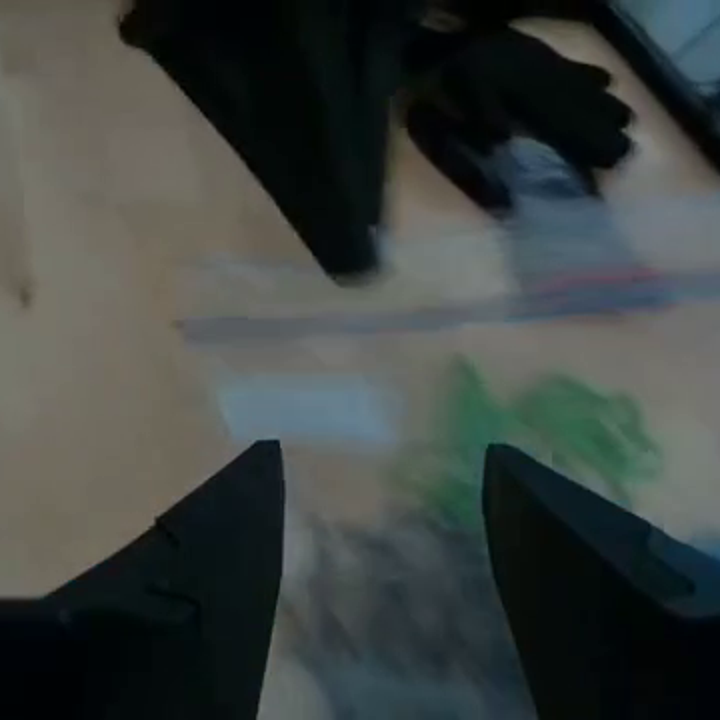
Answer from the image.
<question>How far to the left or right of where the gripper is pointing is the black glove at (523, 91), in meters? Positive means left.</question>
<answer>-0.116</answer>
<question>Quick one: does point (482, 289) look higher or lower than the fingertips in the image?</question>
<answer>Higher</answer>
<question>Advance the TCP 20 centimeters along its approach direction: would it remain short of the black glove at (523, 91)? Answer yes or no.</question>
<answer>Yes</answer>
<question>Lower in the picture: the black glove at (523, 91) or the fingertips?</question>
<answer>The fingertips</answer>
